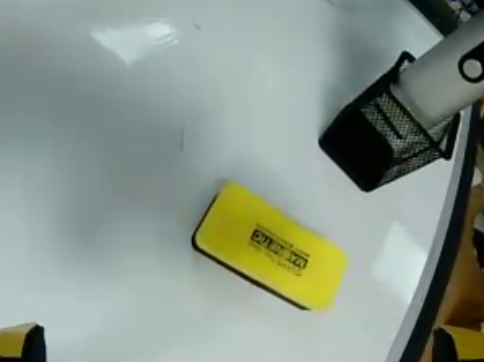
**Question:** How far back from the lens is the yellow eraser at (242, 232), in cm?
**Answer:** around 22.2 cm

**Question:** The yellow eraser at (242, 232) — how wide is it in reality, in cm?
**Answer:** around 5.1 cm

